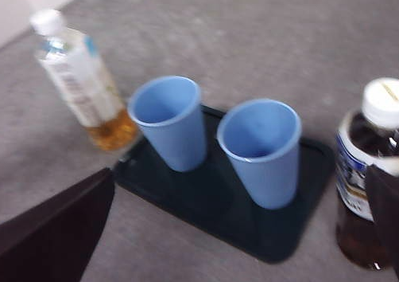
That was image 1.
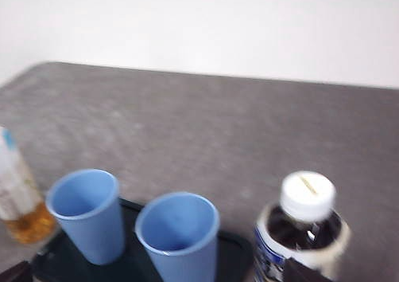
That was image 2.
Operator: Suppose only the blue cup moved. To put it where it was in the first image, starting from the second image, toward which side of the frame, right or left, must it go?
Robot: right
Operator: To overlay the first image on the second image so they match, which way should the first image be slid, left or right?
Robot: left
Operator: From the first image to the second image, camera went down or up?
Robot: up
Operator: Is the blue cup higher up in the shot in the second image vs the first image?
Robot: no
